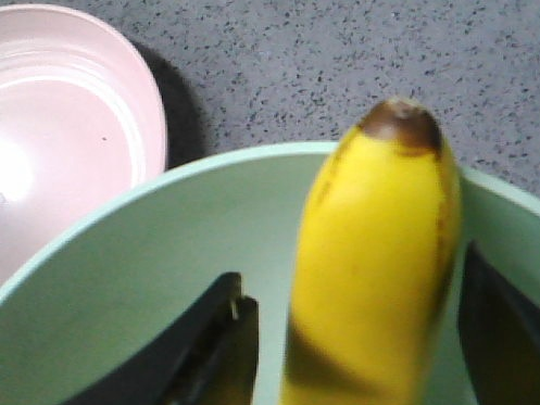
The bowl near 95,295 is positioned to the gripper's left.
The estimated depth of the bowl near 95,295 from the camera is 0.155 meters.
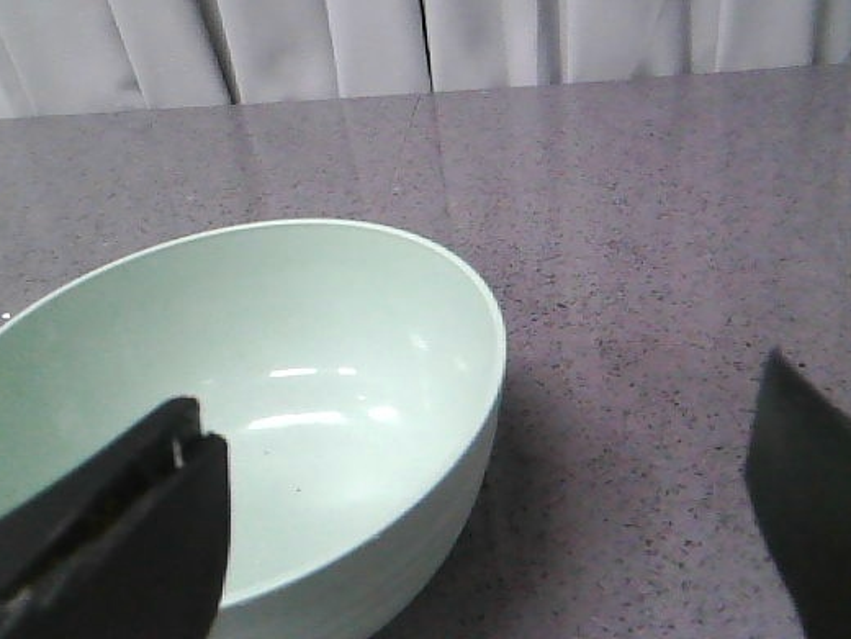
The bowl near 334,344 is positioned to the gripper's left.
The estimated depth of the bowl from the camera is 0.375 meters.
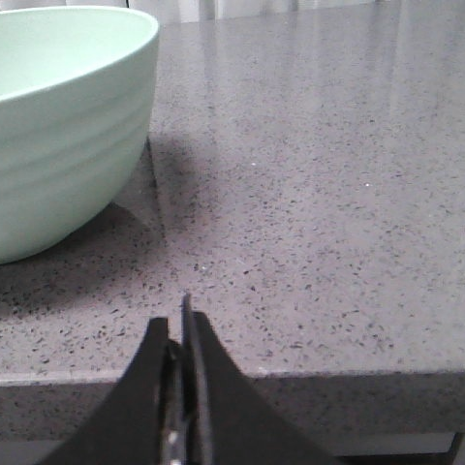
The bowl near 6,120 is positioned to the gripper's left.
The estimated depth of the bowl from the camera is 0.157 meters.
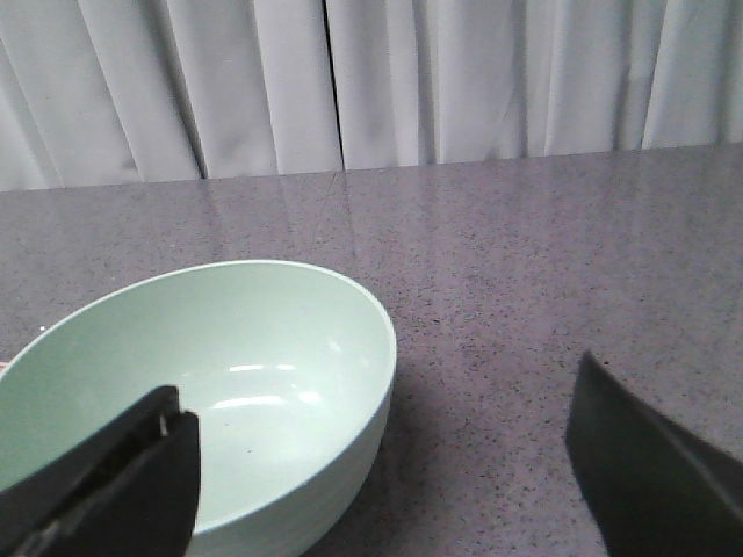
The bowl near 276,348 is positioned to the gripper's left.
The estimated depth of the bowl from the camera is 0.375 meters.
